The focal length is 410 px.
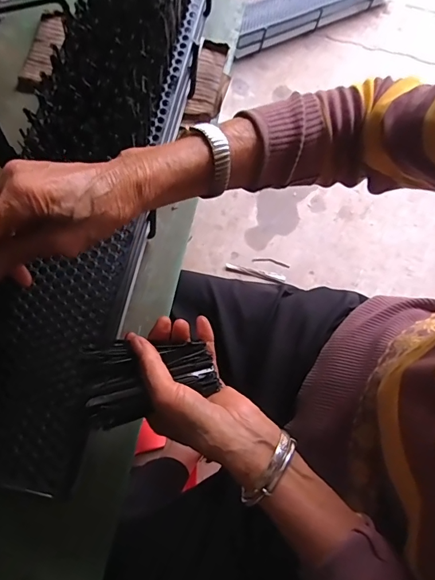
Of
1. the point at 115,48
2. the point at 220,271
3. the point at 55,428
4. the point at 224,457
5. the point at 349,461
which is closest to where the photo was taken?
the point at 224,457

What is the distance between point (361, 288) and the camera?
49.32 inches

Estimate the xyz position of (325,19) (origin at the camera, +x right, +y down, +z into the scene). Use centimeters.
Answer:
(35.4, -90.5, 158.2)

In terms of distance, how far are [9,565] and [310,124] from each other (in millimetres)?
496

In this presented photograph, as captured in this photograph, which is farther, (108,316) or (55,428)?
(108,316)

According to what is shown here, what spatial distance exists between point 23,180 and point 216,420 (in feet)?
0.69

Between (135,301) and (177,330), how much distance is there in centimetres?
14.3

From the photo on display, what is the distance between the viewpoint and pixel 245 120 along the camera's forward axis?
0.35 meters

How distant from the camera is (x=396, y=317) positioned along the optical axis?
447 millimetres

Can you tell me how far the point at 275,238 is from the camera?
4.086ft

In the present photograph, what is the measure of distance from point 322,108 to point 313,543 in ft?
1.10

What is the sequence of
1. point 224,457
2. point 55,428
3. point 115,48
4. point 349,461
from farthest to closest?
point 115,48
point 349,461
point 55,428
point 224,457

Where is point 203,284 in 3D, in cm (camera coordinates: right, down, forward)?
(-2.4, -0.4, 59.8)

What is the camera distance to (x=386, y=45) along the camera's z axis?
1.74 meters

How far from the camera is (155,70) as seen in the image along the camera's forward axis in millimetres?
445

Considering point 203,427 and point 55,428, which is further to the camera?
point 55,428

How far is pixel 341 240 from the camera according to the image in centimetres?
127.6

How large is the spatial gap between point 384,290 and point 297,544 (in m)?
1.07

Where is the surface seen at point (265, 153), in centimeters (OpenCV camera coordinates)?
(3.6, -10.7, 35.3)

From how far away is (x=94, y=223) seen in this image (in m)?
0.29

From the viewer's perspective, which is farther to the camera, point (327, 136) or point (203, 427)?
point (327, 136)

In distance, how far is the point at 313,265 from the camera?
1248 millimetres

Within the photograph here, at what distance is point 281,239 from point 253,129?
3.013 feet
